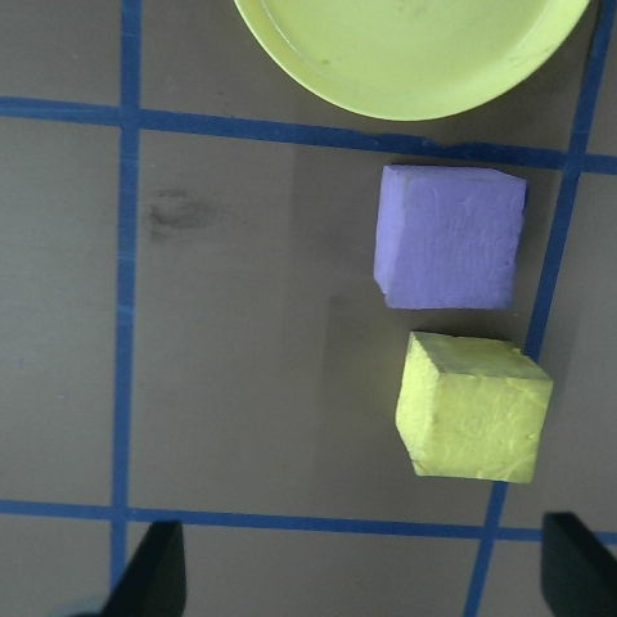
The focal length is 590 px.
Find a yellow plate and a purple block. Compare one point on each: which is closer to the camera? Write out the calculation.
Yellow plate: at (383, 58), depth: about 29.7 cm
Purple block: at (449, 225), depth: about 26.9 cm
Depths: 26.9 < 29.7
Closer: purple block
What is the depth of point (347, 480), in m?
0.373
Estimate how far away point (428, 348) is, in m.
0.319
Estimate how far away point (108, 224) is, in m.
0.319
